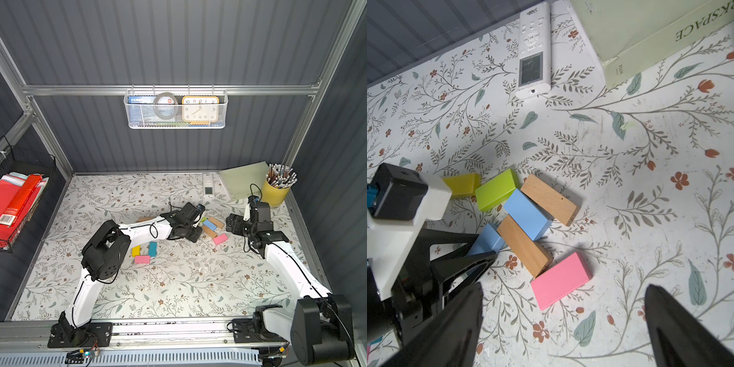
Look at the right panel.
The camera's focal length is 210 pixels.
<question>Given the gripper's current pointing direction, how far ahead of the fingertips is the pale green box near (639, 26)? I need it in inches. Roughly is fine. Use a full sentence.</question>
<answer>Along the gripper's pointing direction, the pale green box near (639, 26) lies ahead of the fingertips by 9 in.</answer>
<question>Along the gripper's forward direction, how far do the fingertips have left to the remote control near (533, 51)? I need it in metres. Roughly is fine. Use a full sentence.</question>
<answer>The gripper's remaining advance to be level with the remote control near (533, 51) is 0.30 m.</answer>
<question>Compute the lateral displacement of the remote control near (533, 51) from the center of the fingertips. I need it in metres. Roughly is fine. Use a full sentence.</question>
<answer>The left-right offset of the remote control near (533, 51) with respect to the end effector is 0.05 m to the left.</answer>
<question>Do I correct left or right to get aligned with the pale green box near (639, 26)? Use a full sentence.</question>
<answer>To center on the pale green box near (639, 26), the arm must translate right.</answer>
